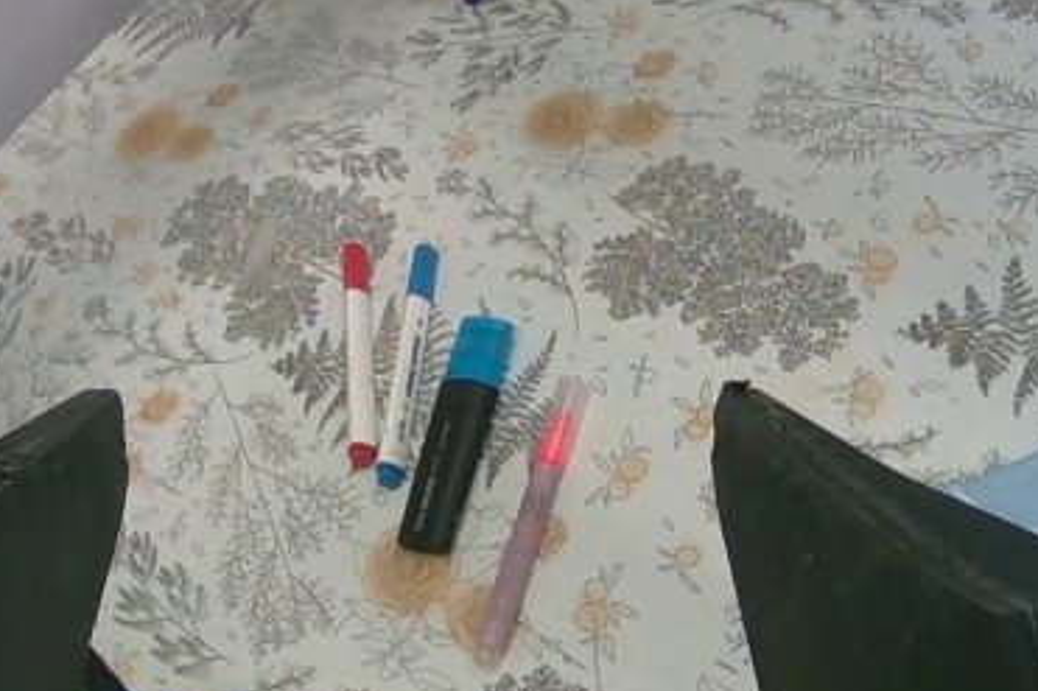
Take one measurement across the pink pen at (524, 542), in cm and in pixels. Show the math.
Actual size ≈ 11.8 cm
Edge pixels: (486, 664), (577, 379)
Size in the image = √((577 - 486)² + (664 - 379)²) = 299 px
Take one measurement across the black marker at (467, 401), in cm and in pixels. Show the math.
Actual size ≈ 10.6 cm
Edge pixels: (419, 552), (494, 318)
Size in the image = √((494 - 419)² + (552 - 318)²) = 246 px
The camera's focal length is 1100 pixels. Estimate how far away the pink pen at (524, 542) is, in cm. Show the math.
Depth = focal length · actual size / size in the image = 1100 · 11.8 / 299 = 43.4 cm
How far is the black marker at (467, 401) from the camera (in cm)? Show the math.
Depth = focal length · actual size / size in the image = 1100 · 10.6 / 246 = 47.4 cm
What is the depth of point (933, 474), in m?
0.389
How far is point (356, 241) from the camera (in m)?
0.567
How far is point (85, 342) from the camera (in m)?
0.606
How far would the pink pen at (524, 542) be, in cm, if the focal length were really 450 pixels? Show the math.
Depth = focal length · actual size / size in the image = 450 · 11.8 / 299 = 17.8 cm
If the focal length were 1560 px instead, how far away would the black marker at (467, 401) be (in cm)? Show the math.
Depth = focal length · actual size / size in the image = 1560 · 10.6 / 246 = 67.2 cm
